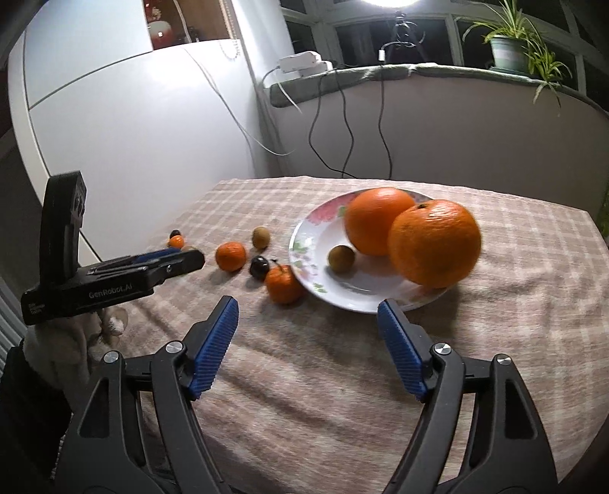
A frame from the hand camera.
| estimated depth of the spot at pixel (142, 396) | 0.15 meters |
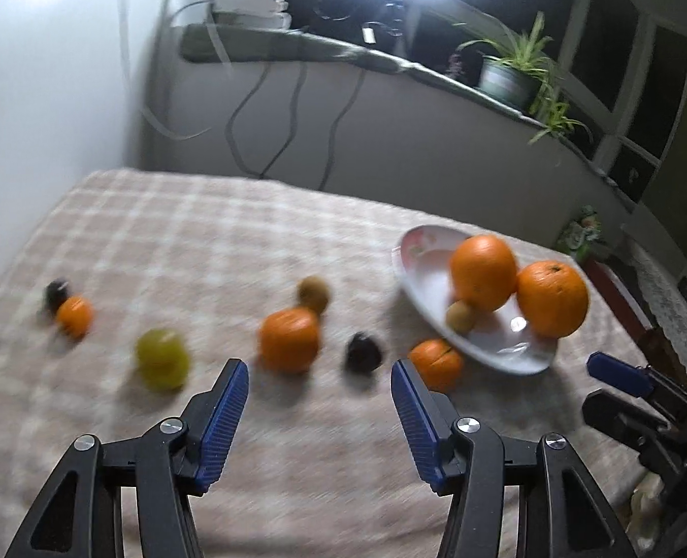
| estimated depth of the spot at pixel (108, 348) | 0.15 meters |
